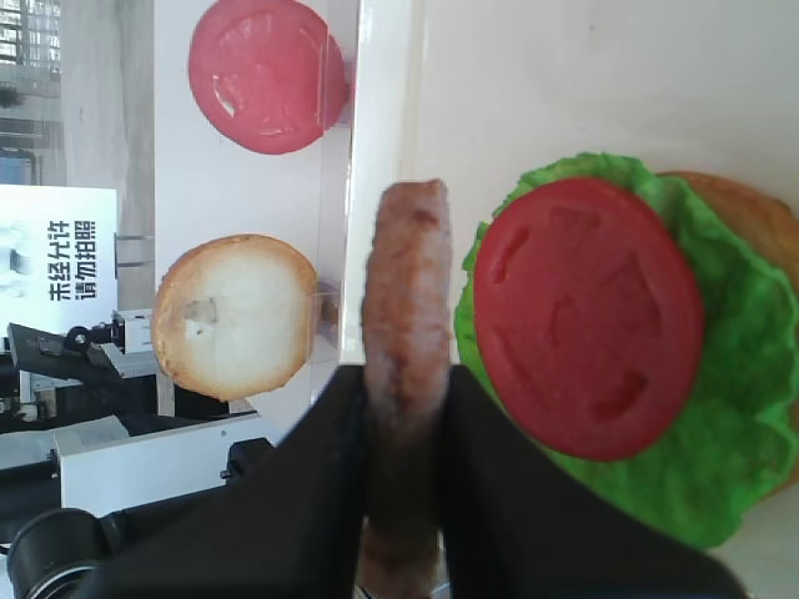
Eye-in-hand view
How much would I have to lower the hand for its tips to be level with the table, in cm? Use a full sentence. The tool tip's height over the table is 10.4 cm.
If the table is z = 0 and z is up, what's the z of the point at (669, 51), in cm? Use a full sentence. The point at (669, 51) is 0.0 cm above the table.
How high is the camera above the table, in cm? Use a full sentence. The camera is 17.2 cm above the table.
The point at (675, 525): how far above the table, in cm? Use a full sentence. Relative to the table, the height of the point at (675, 525) is 1.8 cm.
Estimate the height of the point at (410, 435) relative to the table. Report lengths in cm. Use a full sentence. Measured up from the table, the point at (410, 435) is at 11.3 cm.
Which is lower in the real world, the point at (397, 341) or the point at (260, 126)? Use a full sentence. The one that's lower is the point at (260, 126).
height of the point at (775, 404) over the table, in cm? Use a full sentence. The point at (775, 404) is 1.9 cm above the table.
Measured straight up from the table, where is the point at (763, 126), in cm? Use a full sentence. Relative to the table, the height of the point at (763, 126) is 0.0 cm.
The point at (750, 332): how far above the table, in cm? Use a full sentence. The point at (750, 332) is 1.7 cm above the table.
